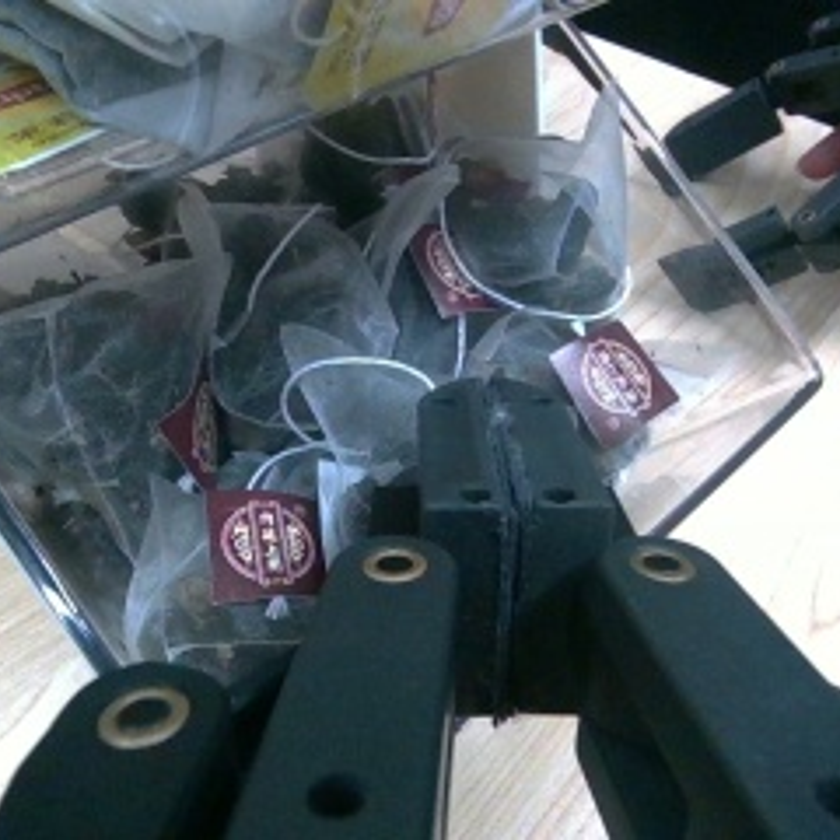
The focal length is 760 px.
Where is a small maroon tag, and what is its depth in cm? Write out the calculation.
Position in the image: (257, 537)
Endpoints: (260, 490), (270, 595)
Size in pixels = √((270 − 260)² + (595 − 490)²) = 105 px
Physical size ≈ 1.3 cm
Distance = focal length × physical size ÷ size in pixels = 760 × 1.3 ÷ 105 = 9.4 cm
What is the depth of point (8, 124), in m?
0.08
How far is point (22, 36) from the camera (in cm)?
7.5
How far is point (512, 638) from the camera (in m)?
0.08
